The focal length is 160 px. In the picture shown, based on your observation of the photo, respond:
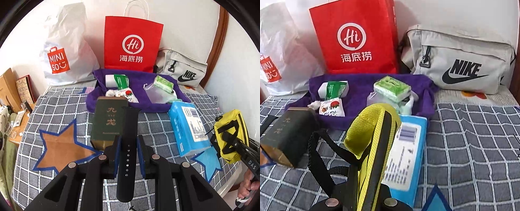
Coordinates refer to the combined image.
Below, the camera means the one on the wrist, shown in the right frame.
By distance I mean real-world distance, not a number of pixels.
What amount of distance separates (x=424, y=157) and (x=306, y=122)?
23.8 centimetres

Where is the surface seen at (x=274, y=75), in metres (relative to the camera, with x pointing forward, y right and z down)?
(0.430, -0.366, -0.114)

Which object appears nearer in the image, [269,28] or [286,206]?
[286,206]

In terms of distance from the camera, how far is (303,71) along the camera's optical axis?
469mm

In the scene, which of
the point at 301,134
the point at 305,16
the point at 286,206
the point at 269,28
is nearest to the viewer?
the point at 286,206

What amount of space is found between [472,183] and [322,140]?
0.30 m

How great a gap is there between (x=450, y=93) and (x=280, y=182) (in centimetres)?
47.3

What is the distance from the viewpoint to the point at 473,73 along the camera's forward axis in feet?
1.37

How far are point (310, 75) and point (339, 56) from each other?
0.384 ft

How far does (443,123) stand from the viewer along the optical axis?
1.141ft

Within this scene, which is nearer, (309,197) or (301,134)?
(309,197)

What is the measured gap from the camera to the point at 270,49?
376mm

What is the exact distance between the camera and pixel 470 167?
0.797 ft

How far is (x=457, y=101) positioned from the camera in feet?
1.37

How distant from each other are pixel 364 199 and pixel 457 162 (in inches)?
9.57

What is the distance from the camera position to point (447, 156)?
0.906 feet

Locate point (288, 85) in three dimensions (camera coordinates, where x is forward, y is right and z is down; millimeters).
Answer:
(464, -331, -77)

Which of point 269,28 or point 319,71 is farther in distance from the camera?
point 319,71

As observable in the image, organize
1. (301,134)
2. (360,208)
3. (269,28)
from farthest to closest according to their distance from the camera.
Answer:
(269,28) → (301,134) → (360,208)

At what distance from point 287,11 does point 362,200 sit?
1.822 feet

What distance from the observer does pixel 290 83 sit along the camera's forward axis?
0.46 m

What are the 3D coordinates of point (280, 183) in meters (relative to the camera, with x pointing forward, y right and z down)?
(0.229, -0.202, 0.142)

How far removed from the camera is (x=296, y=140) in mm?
269
